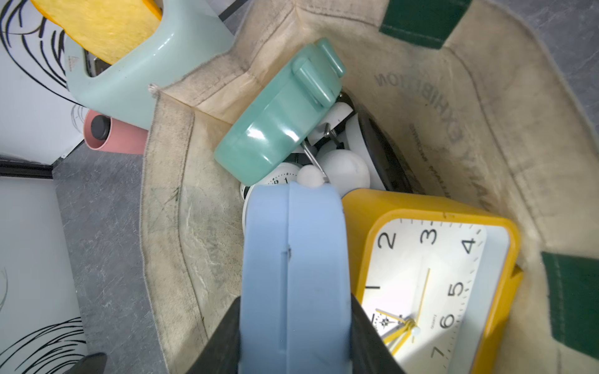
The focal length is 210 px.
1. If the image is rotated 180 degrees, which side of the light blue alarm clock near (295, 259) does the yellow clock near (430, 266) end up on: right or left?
left
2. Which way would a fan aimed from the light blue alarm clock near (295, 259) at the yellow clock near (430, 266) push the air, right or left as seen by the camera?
right
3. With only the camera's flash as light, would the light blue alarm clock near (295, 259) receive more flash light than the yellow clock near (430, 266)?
yes
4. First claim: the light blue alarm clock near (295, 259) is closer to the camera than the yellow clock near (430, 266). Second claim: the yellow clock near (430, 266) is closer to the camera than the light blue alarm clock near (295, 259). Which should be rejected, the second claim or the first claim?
the second claim
